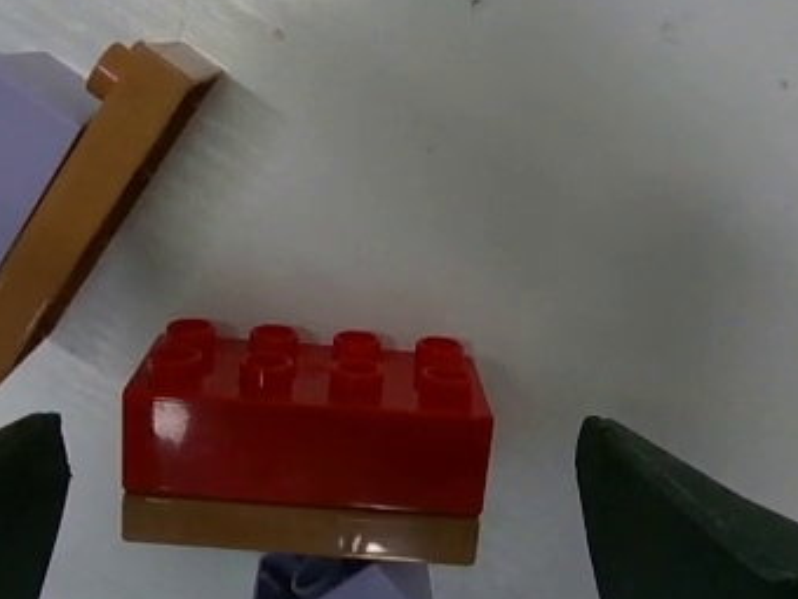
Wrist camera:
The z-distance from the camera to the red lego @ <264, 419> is 15.6 cm.
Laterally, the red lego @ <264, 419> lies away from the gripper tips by 0.9 cm to the left.
